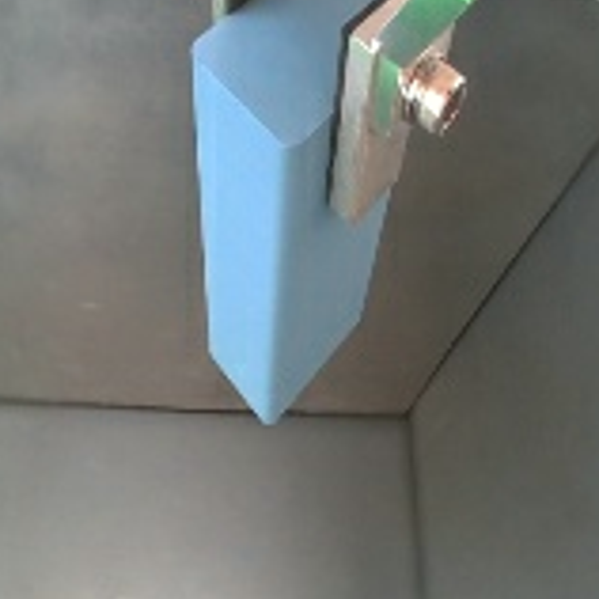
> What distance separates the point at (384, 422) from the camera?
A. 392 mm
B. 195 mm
A. 392 mm
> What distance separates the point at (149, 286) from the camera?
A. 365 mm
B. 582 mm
A. 365 mm
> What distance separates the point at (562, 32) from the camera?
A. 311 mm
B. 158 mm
A. 311 mm
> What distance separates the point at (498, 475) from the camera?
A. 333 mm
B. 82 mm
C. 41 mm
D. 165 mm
A. 333 mm
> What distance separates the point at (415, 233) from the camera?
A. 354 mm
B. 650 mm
A. 354 mm
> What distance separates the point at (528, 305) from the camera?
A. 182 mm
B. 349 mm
B. 349 mm
